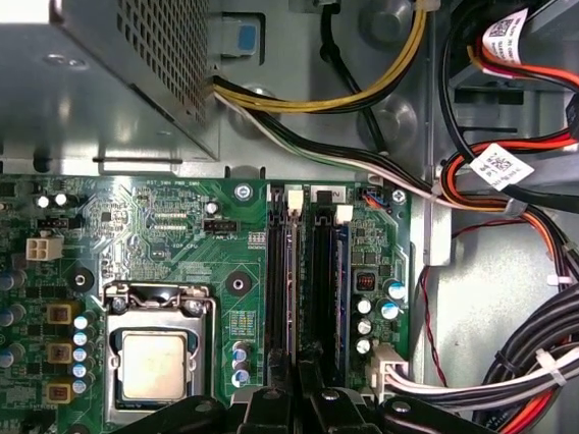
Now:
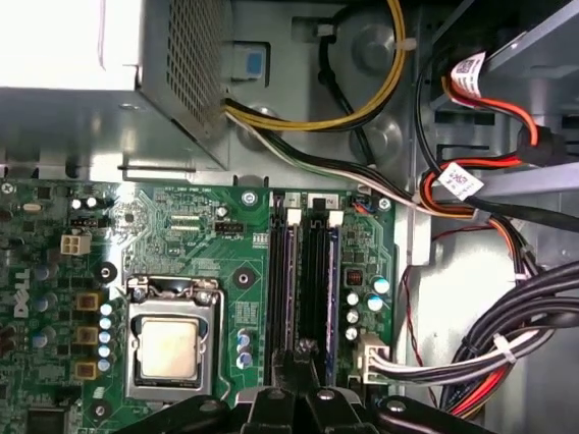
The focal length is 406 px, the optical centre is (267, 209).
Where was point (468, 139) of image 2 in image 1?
[492, 120]
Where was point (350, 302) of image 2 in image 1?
[361, 310]
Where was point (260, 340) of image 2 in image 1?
[258, 354]
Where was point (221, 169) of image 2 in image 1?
[211, 159]
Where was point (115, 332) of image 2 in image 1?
[93, 348]
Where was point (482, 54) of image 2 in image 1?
[524, 11]
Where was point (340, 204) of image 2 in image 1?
[348, 197]
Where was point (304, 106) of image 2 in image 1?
[304, 85]
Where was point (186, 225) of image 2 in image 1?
[171, 224]
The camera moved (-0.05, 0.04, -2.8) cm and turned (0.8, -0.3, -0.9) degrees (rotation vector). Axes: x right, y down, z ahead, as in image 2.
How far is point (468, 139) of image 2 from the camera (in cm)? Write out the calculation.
Same point in image 1: (492, 120)
Lens distortion: small
With the camera's turn undone = (492, 120) rotated by (-0.8, 0.3, 0.9) degrees = (495, 129)
Disparity in x = 495 - 468 = 27 px
Pixels from centre = 495 - 267 = 228 px
Depth = (focal length × move right - pixels from centre × move ahead) / disparity = (406 × (-0.05) - 228 × (-2.8)) / 27 = (-20.3 - (-638.4)) / 27 = 618.1 / 27 = 22.9 cm
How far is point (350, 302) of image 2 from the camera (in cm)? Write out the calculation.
Same point in image 1: (361, 310)
Lens distortion: small
With the camera's turn undone = (361, 310) rotated by (-0.8, 0.3, 0.9) degrees = (362, 318)
Disparity in y = 318 - 302 = 16 px
Pixels from centre = 318 - 209 = 109 px
Depth = (focal length × move down - pixels from centre × move ahead) / disparity = (406 × 0.04 - 109 × (-2.8)) / 16 = (16.24 - (-305.2)) / 16 = 321.44 / 16 = 20.1 cm
